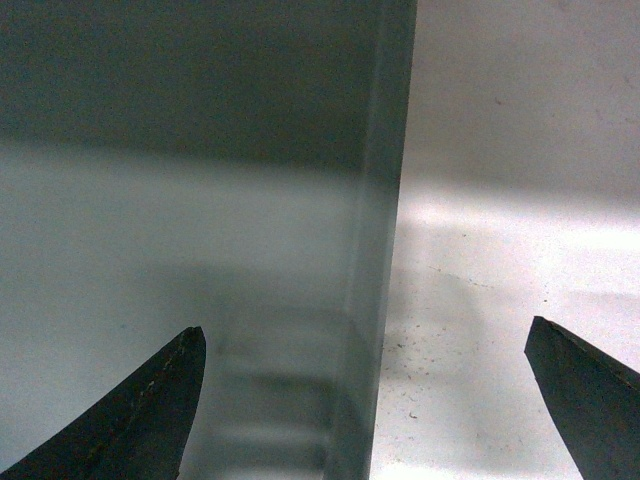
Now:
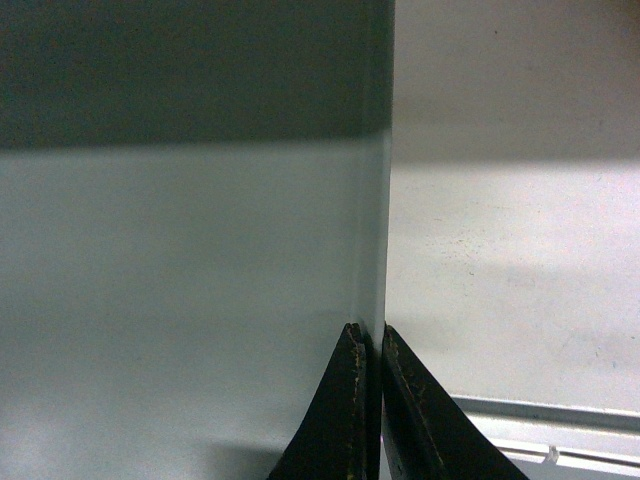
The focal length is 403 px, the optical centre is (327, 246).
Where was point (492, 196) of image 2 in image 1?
[485, 254]
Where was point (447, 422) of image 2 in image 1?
on the gripper
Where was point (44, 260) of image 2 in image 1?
out of view
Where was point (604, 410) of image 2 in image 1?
out of view
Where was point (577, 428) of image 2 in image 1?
out of view
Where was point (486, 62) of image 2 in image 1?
out of view
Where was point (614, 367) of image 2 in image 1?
out of view
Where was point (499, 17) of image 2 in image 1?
out of view
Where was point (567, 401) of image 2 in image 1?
out of view
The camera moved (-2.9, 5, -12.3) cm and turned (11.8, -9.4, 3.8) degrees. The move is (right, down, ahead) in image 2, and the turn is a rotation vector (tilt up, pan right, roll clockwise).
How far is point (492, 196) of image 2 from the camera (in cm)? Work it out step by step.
Match in image 1: (485, 254)
Lens distortion: small
With the camera's turn undone = (485, 254) rotated by (-11.8, 9.4, -3.8) degrees = (576, 329)
Parallax in y = 329 - 196 = 133 px
Pixels from centre = 329 - 246 = 83 px
Depth = (focal length · move down - pixels from centre · move ahead) / parallax = (403 · 5 - 83 · (-12.3)) / 133 = (2015 - (-1020.9)) / 133 = 3035.9 / 133 = 22.8 cm
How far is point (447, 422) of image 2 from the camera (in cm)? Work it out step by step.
Match in image 1: it moves with the camera, so can't triangulate
Estimated depth ≈ 6.8 cm
